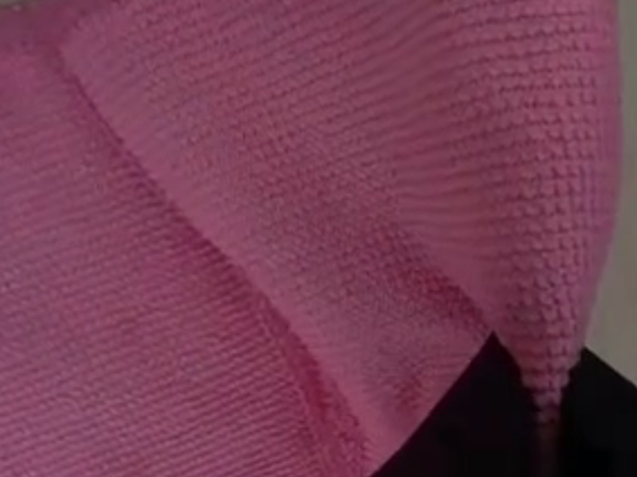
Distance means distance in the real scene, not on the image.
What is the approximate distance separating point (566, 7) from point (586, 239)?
30mm

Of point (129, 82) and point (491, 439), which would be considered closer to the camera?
point (491, 439)

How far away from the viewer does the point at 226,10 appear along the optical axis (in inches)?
4.97

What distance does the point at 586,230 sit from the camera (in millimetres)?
93

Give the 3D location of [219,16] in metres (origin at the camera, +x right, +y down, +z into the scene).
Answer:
(-0.016, -0.037, 0.127)

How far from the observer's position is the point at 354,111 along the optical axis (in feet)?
0.386

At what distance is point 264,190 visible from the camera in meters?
0.134

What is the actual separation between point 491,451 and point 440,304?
0.052 meters

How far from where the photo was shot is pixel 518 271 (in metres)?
0.096

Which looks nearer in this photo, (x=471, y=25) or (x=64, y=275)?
(x=471, y=25)

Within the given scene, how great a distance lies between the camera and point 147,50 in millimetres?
135

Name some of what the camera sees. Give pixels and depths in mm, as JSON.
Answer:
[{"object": "pink towel", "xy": [543, 354], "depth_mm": 89}]

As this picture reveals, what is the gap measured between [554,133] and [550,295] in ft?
0.071

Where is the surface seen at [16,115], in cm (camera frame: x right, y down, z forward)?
(-5.2, -2.2, 14.2)

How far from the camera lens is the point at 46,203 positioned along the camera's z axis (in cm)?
14.6

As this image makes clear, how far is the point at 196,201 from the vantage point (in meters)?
0.142

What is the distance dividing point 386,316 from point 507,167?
0.041m
